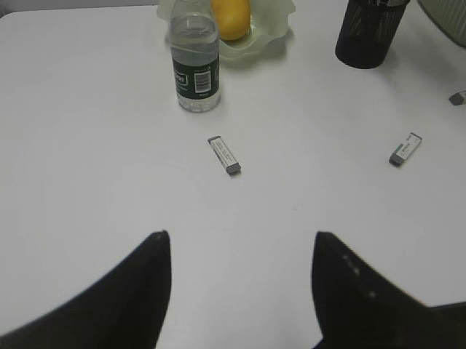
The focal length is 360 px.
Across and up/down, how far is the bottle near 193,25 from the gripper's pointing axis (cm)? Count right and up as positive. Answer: (-4.9, 7.0)
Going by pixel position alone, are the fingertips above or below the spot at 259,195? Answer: below
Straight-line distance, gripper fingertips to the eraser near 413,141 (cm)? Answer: 39.9
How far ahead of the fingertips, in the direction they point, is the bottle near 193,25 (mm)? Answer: 327
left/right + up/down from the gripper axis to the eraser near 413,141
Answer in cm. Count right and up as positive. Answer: (21.9, -6.4)
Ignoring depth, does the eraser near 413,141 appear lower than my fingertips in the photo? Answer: no
